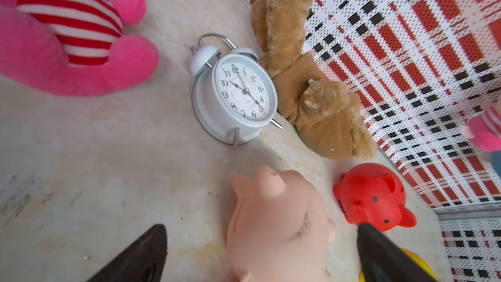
[request] For alignment with the pale pink piggy bank at column 282, row 232, is a rightward move of the end effector required? Answer yes or no.
[reply] yes
[request] Teleop check — nudging the hand 0.4 m forward, would it still be short of the red piggy bank at column 368, row 191? Answer yes or no.
[reply] no
[request] The red piggy bank at column 368, row 191 — left of the gripper or not? Answer yes or no.
[reply] no
